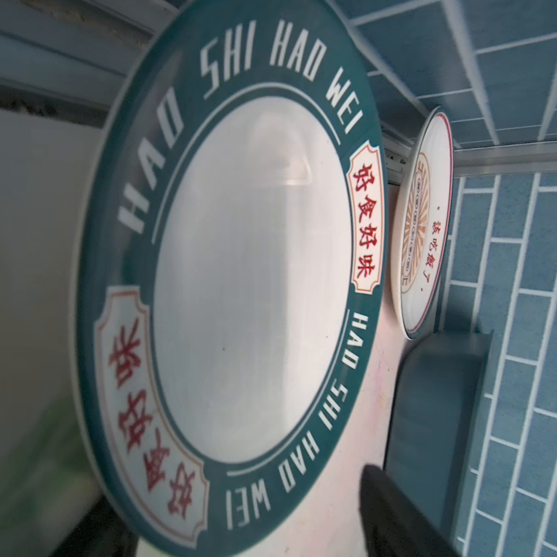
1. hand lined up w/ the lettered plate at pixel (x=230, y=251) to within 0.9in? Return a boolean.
false
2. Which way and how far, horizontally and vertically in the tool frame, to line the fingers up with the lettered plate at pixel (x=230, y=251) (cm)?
0.5cm to the left; 4.9cm up
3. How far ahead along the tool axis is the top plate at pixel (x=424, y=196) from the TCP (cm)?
25.4cm
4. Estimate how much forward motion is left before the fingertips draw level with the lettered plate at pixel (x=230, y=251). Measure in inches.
1.7in
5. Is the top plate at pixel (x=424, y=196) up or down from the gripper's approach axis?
up
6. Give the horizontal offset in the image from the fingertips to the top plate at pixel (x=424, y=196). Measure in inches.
6.8in to the right
